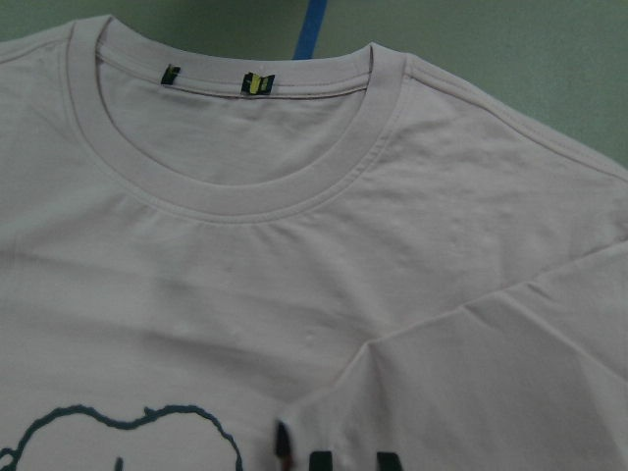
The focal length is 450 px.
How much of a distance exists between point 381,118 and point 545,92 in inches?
3.25

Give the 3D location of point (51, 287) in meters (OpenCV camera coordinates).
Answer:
(-0.126, 0.025, 0.217)

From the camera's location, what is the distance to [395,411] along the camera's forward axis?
0.188m

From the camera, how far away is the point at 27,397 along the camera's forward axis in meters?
0.202

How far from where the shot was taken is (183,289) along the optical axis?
0.211 metres

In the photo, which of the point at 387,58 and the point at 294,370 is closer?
the point at 294,370

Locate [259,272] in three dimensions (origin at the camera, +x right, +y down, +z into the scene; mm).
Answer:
(-26, 18, 211)

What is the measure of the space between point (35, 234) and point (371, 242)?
16.6 cm

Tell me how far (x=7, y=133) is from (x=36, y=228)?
6.1cm

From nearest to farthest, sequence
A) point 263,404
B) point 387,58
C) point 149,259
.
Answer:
point 263,404 → point 149,259 → point 387,58

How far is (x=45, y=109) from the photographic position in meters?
0.247

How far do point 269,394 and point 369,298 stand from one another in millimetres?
60

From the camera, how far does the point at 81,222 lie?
8.88 inches

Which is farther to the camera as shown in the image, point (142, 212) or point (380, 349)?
point (142, 212)

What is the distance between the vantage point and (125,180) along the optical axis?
0.231 metres

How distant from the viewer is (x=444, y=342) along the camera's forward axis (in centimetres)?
19.5

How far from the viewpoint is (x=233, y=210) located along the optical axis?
0.221 meters

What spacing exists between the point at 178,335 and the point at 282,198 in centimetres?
7.9

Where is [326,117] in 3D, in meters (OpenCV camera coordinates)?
(0.006, -0.060, 0.232)

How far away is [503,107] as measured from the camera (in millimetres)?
225

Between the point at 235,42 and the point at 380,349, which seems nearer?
the point at 380,349

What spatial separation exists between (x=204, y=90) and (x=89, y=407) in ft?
0.538

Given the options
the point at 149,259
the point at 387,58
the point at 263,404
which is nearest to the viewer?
the point at 263,404
